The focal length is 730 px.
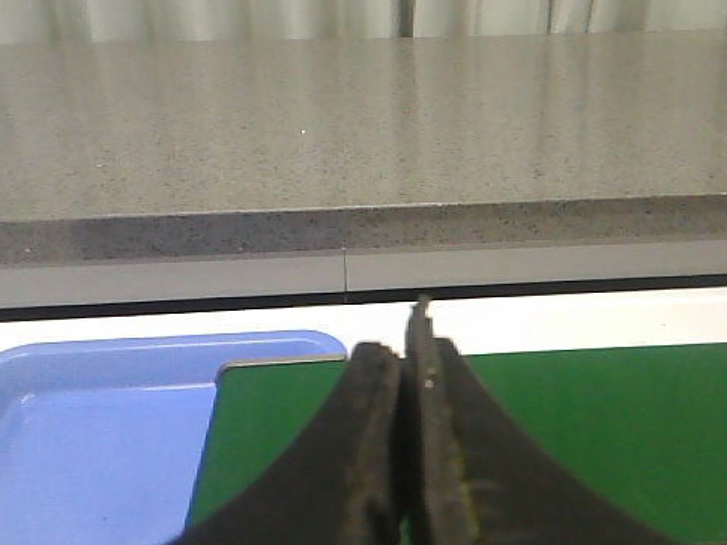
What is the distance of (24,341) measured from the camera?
61.4cm

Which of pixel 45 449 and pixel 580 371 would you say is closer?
pixel 580 371

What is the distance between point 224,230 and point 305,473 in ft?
1.78

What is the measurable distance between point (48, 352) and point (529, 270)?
15.28 inches

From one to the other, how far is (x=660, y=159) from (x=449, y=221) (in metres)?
0.22

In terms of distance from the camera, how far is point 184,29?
1173mm

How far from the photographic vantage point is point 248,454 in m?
0.40

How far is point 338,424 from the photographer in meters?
0.09

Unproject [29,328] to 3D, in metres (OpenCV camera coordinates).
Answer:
(-0.274, 0.044, 0.631)

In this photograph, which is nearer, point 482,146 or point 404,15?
point 482,146

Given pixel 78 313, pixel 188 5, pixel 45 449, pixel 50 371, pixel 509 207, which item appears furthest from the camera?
pixel 188 5

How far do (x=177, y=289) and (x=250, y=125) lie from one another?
23.1 cm

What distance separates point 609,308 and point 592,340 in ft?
0.16

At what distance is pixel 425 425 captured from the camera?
0.305 feet

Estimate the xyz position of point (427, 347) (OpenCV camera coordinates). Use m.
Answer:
(0.010, 0.012, 0.115)

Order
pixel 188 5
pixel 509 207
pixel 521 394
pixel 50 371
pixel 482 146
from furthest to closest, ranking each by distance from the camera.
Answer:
pixel 188 5
pixel 482 146
pixel 509 207
pixel 50 371
pixel 521 394

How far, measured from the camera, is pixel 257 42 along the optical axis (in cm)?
116.6

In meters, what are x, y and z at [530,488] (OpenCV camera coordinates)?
(0.017, 0.022, 0.075)

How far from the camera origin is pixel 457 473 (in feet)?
0.26

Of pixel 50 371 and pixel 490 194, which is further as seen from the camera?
pixel 490 194

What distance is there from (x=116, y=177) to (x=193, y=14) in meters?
0.59

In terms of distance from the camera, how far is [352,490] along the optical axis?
7.7cm

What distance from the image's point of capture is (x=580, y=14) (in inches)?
47.05
